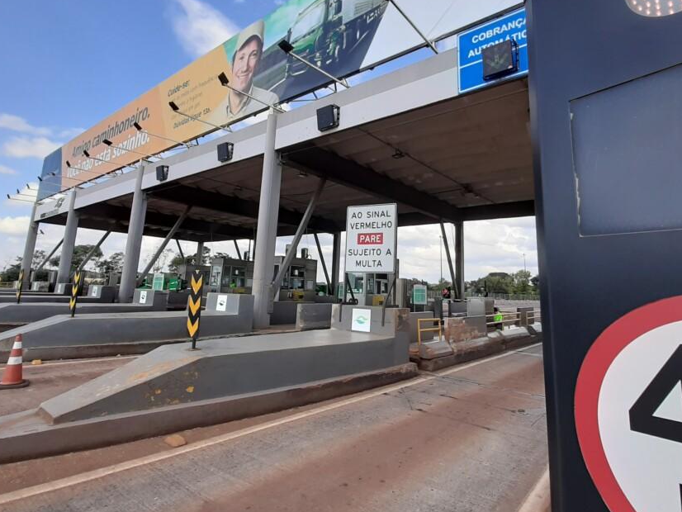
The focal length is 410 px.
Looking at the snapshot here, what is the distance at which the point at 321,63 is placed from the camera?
1522 centimetres

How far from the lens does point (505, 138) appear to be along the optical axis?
12980mm

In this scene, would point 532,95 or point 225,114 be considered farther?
point 225,114

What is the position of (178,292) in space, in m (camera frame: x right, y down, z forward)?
(-8.66, 1.83, 22.43)

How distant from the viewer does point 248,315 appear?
1267cm

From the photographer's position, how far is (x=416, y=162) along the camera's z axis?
15.7 m

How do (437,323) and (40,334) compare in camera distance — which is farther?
(437,323)

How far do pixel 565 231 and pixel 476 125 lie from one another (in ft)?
38.9

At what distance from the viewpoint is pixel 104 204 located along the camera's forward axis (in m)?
26.0

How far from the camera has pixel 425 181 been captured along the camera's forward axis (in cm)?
1829

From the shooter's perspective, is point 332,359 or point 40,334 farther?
point 40,334

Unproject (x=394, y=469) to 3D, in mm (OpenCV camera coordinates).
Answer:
(543, 2127, 4372)

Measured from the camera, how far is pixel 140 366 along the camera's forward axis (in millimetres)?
5480

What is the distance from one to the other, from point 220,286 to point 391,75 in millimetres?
16490

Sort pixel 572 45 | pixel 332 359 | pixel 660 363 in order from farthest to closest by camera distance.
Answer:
pixel 332 359 → pixel 572 45 → pixel 660 363

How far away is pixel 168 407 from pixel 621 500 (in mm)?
4891

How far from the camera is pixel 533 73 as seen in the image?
5.38 feet

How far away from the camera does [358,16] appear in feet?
47.1

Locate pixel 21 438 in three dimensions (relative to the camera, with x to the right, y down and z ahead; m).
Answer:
(-3.08, 1.73, 4.25)

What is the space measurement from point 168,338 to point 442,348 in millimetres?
7133

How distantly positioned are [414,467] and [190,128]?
21.3 meters

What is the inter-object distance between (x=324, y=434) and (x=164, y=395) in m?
1.98

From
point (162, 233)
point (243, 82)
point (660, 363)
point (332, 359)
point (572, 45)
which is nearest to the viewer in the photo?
point (660, 363)
